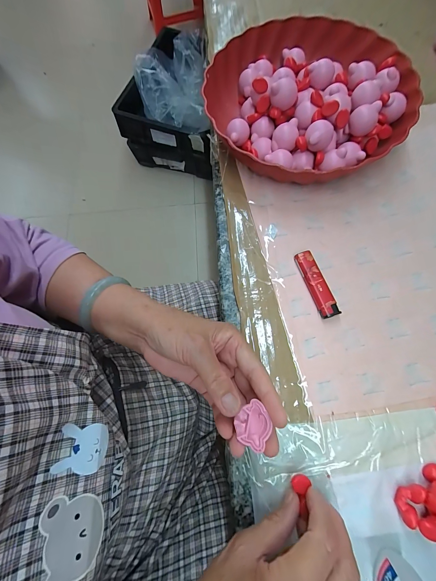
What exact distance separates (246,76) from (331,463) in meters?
0.457

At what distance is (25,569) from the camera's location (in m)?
0.142

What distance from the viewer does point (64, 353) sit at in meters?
0.187

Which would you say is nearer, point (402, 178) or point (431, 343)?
point (431, 343)

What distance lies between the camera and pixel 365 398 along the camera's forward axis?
235 mm

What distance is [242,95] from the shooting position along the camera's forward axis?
34.2 centimetres

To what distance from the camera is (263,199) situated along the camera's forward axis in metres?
0.305

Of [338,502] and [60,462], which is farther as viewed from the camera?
[338,502]

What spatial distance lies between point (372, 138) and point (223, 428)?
0.355 m

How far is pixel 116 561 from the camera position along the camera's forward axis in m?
0.259

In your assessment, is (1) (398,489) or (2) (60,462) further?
(1) (398,489)

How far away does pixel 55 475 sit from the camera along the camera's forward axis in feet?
0.542

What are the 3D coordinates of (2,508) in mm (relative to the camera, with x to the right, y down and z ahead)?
(-118, 119, 135)

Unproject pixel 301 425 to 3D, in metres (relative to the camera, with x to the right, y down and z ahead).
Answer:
(0.079, 0.127, 0.232)

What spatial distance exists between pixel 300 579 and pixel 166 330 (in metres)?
0.176

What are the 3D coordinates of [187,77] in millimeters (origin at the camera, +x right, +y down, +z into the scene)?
(-151, -1051, 1216)

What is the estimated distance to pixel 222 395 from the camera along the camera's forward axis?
0.188m

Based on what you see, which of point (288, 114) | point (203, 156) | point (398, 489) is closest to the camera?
point (398, 489)

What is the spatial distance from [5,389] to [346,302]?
0.961 ft

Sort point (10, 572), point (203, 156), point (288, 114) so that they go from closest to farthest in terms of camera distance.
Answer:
point (10, 572)
point (288, 114)
point (203, 156)

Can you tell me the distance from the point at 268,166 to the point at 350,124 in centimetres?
11.9

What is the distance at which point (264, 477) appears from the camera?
0.220 meters

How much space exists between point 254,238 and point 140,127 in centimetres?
107.8
